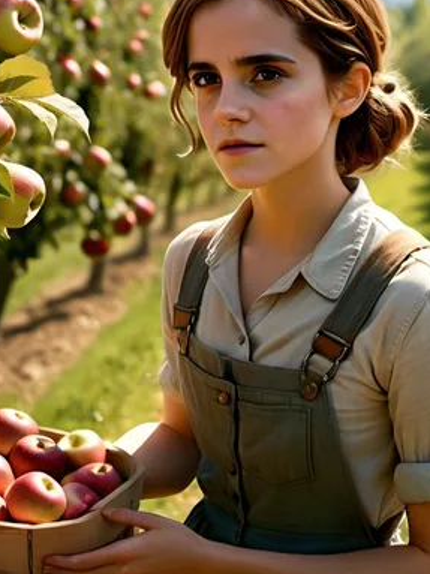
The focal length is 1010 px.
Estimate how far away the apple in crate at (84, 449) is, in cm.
187.5
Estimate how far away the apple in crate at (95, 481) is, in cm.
178.8
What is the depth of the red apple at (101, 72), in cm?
567.2
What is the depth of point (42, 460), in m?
1.823
